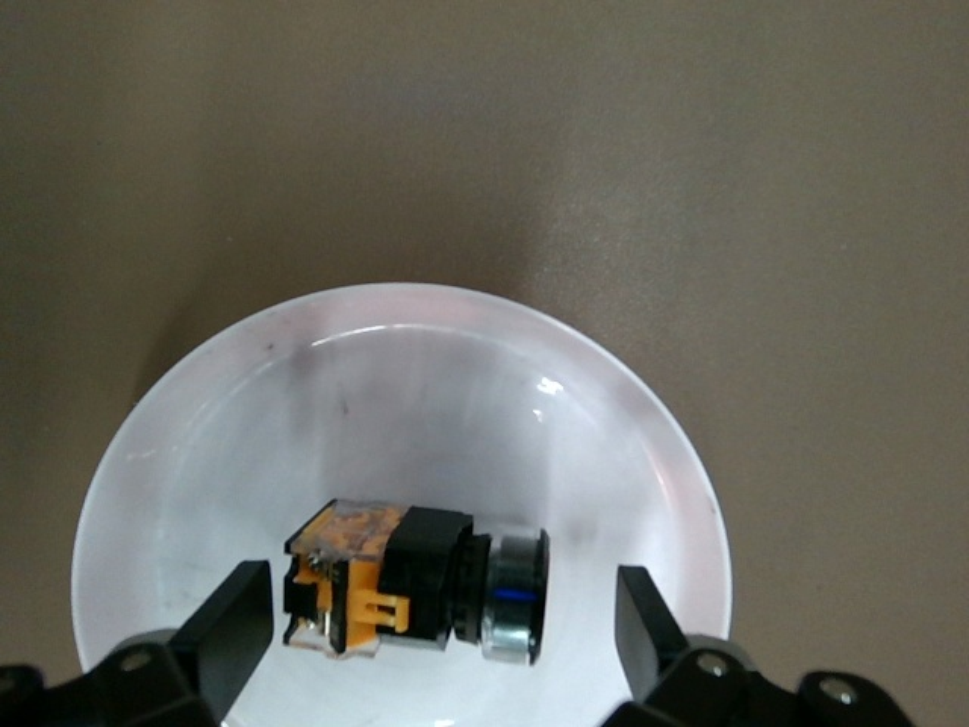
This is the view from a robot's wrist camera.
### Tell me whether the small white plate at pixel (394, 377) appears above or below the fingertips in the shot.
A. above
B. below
A

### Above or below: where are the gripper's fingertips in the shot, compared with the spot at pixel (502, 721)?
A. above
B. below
A

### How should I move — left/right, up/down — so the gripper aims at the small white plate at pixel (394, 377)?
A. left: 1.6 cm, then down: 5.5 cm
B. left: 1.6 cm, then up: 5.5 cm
B

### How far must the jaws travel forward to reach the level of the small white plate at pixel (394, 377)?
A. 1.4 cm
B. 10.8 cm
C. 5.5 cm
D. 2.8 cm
A

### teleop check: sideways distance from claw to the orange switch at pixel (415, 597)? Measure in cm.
left: 0.7 cm

